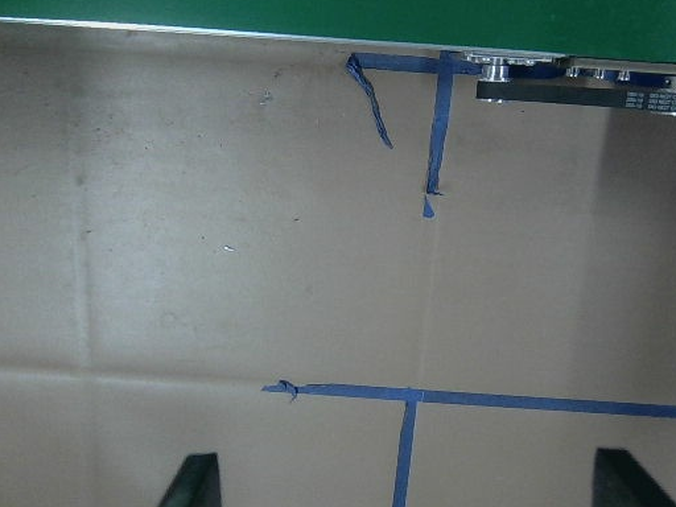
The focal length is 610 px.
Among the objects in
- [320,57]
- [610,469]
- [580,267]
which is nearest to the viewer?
[610,469]

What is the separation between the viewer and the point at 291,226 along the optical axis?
433 millimetres

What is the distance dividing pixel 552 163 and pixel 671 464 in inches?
10.19

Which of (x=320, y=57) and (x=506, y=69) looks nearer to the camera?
(x=506, y=69)

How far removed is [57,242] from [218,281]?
11.7 centimetres

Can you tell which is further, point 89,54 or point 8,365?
point 8,365

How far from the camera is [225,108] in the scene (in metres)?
0.413

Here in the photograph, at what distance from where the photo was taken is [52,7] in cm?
33.1

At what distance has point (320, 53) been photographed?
40.0 centimetres

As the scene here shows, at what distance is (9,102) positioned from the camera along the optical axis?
1.372 feet

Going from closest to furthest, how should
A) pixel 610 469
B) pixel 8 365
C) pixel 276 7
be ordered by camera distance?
pixel 610 469, pixel 276 7, pixel 8 365

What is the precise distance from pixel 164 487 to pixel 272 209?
0.246 meters

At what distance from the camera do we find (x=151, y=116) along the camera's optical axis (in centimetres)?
41.7

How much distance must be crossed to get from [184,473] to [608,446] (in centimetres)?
42.4

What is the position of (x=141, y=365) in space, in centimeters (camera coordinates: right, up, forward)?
(-14.7, -8.4, 46.8)

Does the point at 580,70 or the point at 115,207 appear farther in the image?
the point at 115,207

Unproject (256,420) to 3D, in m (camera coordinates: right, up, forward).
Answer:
(-0.062, -0.128, 0.476)

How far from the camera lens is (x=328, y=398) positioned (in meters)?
0.468

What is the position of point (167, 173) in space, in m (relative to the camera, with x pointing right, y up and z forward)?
(-0.118, 0.055, 0.427)

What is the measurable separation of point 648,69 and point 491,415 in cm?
26.9

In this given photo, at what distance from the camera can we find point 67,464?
49.5 cm

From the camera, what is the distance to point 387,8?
324mm

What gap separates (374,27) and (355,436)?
0.991ft
